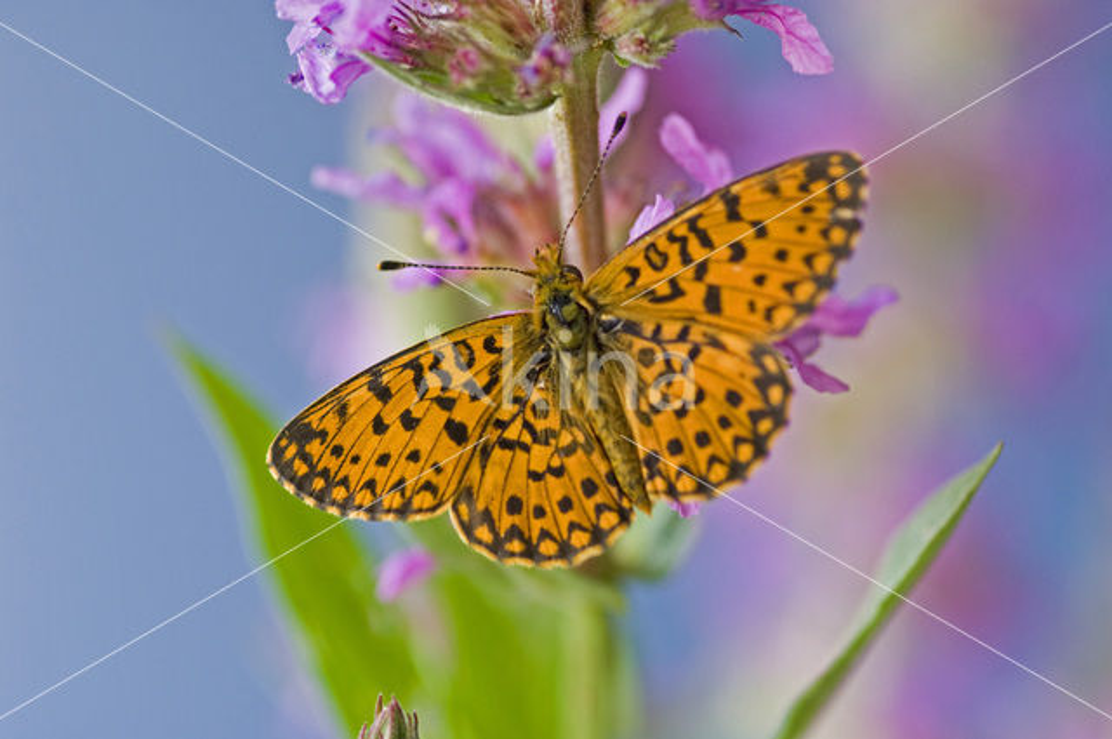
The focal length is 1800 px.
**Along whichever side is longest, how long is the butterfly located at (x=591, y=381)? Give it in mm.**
34mm

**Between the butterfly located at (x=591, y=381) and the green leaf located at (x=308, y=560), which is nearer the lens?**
the butterfly

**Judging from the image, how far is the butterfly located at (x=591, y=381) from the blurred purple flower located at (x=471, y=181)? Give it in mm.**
21mm

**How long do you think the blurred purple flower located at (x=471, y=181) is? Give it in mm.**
21mm

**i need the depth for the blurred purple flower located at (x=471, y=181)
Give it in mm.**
120mm

